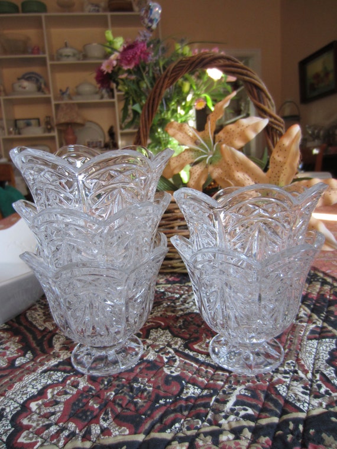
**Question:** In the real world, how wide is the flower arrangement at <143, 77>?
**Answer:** approx. 26.2cm

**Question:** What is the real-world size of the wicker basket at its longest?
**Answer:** approx. 29.0cm

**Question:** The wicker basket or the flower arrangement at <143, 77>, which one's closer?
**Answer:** the wicker basket

